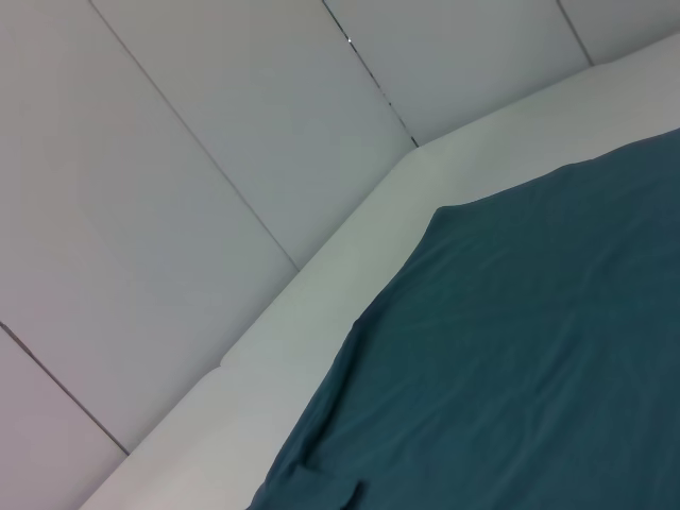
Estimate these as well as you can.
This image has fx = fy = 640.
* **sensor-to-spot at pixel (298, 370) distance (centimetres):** 71.9
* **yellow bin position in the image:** can't see any yellow bin
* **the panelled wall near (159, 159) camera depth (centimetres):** 95.0
